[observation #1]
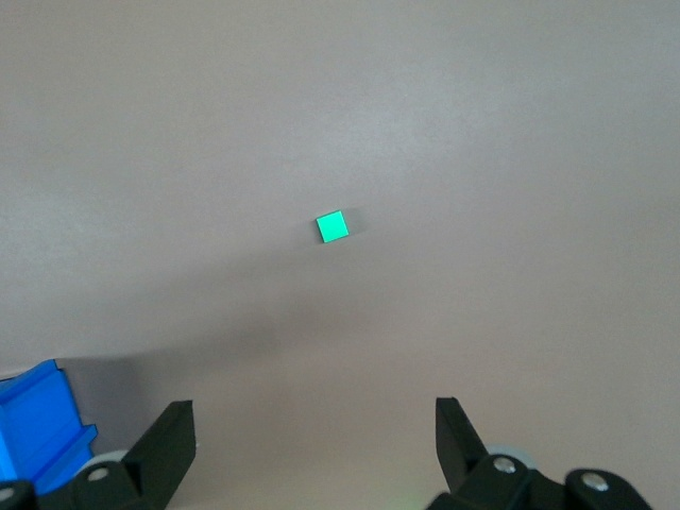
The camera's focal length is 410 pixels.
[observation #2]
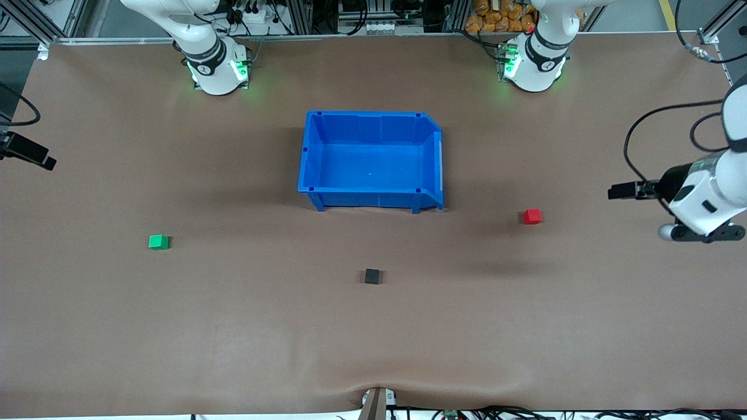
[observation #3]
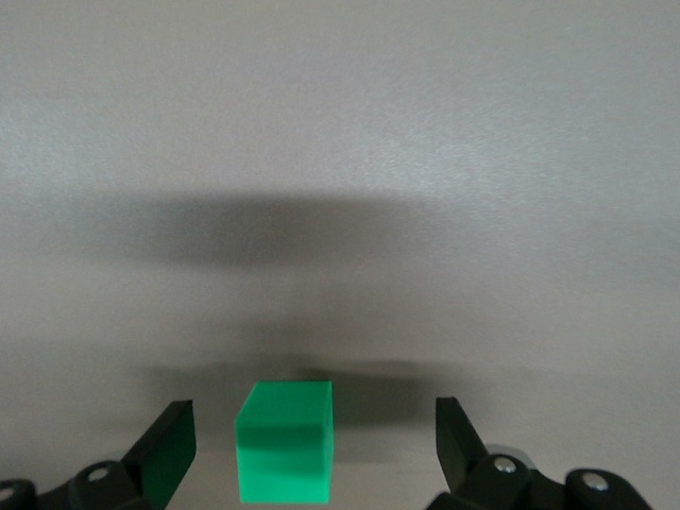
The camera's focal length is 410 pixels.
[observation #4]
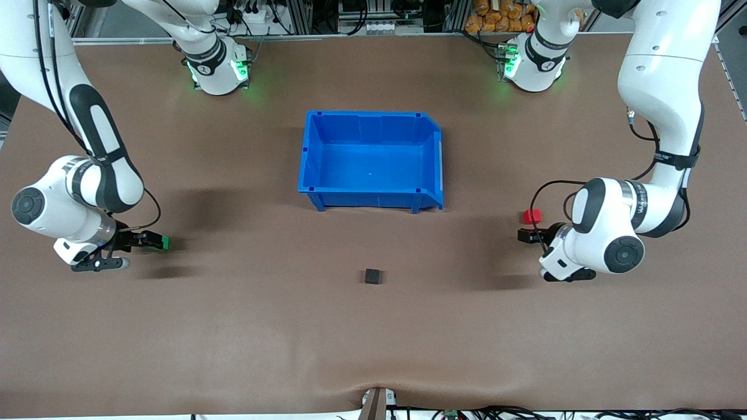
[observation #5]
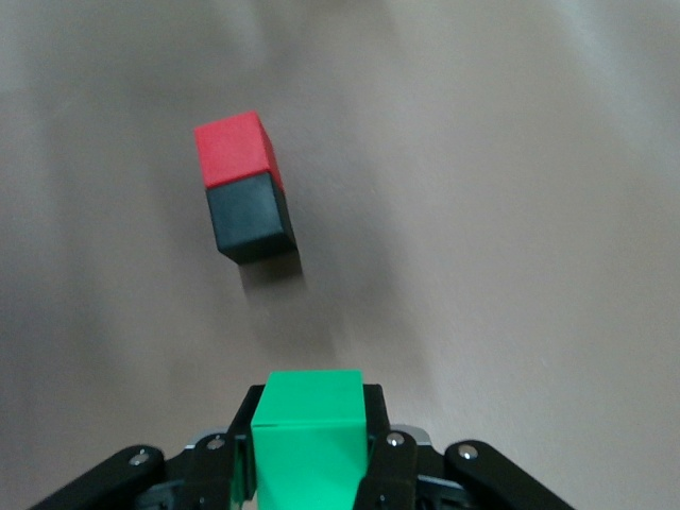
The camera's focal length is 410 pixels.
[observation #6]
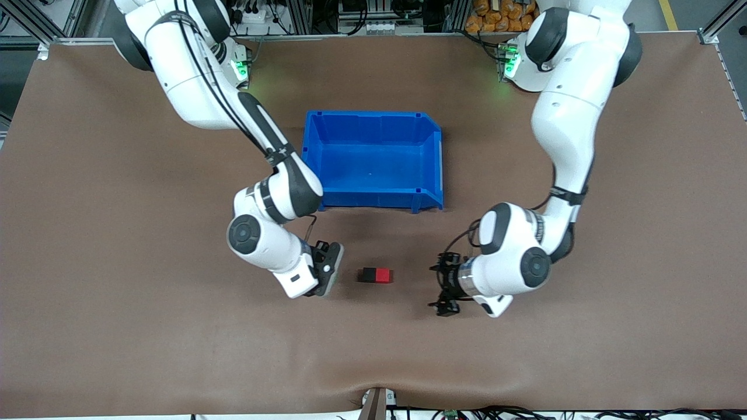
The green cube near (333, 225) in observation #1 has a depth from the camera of 22.5 inches.
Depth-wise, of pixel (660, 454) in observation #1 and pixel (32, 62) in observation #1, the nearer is pixel (32, 62) in observation #1.
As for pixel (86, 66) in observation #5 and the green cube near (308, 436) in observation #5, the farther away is pixel (86, 66) in observation #5.
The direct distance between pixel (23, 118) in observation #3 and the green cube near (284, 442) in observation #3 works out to 6.8 inches.
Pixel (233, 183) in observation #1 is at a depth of 22.9 inches.
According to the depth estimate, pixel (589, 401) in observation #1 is 25.6 inches from the camera.
